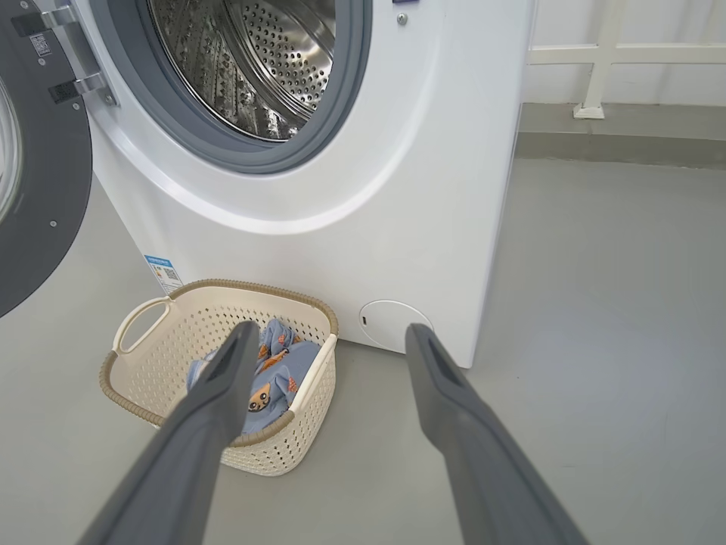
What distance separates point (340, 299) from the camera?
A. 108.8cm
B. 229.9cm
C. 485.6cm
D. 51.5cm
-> D
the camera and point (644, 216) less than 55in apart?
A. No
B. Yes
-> B
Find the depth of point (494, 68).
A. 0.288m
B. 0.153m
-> A
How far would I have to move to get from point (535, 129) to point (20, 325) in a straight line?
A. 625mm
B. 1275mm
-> B
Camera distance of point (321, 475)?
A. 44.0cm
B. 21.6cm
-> A
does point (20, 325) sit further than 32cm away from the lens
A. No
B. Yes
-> B
